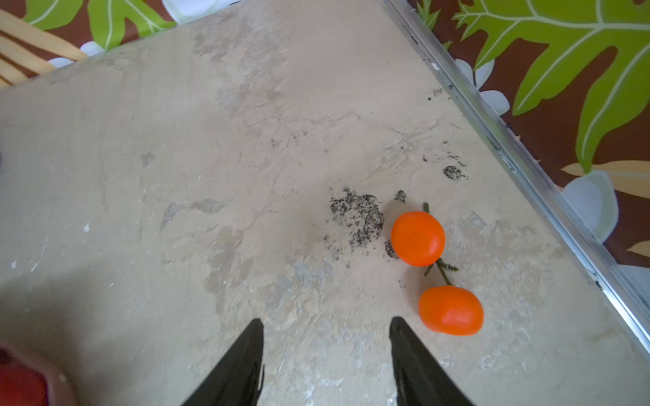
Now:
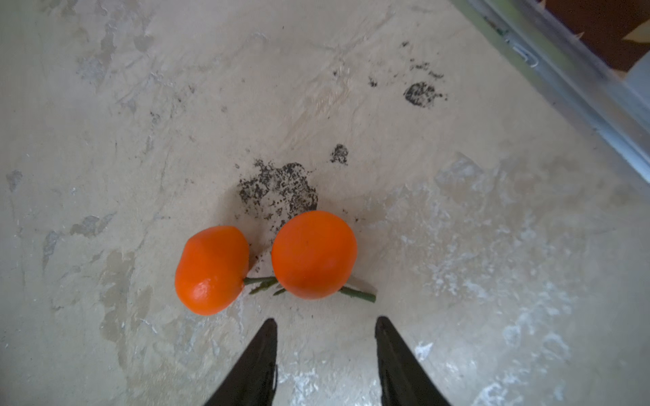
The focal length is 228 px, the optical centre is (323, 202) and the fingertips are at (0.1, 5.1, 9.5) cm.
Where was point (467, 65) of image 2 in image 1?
[479, 163]
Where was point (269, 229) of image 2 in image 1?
[348, 233]
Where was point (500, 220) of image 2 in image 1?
[495, 255]
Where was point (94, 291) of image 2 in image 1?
[203, 253]
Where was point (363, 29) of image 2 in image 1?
[421, 127]
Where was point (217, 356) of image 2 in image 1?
[299, 315]
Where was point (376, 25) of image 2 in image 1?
[429, 127]
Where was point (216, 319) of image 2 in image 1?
[302, 288]
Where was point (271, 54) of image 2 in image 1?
[362, 126]
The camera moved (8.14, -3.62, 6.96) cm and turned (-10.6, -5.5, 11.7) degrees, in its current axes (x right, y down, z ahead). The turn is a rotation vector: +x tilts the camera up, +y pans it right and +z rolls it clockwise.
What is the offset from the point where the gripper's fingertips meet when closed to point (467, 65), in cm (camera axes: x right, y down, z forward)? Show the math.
Match in image 1: (479, 163)
Lens distortion: small
Corrected for the turn = (479, 163) rotated by (10.6, 5.5, -11.7) degrees = (508, 74)
Disparity in x = 508 - 467 = 41 px
Pixels from centre = 508 - 323 = 185 px
Depth = (focal length * move right - pixels from centre * move ahead) / disparity = (228 * 8.14 - 185 * 6.96) / 41 = (1855.92 - 1287.6) / 41 = 568.32 / 41 = 13.9 cm
Right of the camera ~ 8.8 cm
Down from the camera ~ -7.8 cm
Offset = (right, down, depth) - fingertips = (8.8, -7.8, 13.9) - (0.1, 5.1, 9.5) = (8.7, -12.9, 4.4) cm
Is that point where the fingertips would close? no
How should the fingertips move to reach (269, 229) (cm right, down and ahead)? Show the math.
Match in image 1: (348, 233)
Lens distortion: small
Corrected for the turn = (348, 233) rotated by (10.6, 5.5, -11.7) degrees = (372, 183)
Disparity in x = 372 - 269 = 103 px
Pixels from centre = 372 - 323 = 49 px
Depth = (focal length * move right - pixels from centre * move ahead) / disparity = (228 * 8.14 - 49 * 6.96) / 103 = (1855.92 - 341.04) / 103 = 1514.88 / 103 = 14.7 cm
Right of the camera ~ -3.5 cm
Down from the camera ~ 1.6 cm
Offset = (right, down, depth) - fingertips = (-3.5, 1.6, 14.7) - (0.1, 5.1, 9.5) = (-3.6, -3.5, 5.2) cm
Is that point where the fingertips would close? no
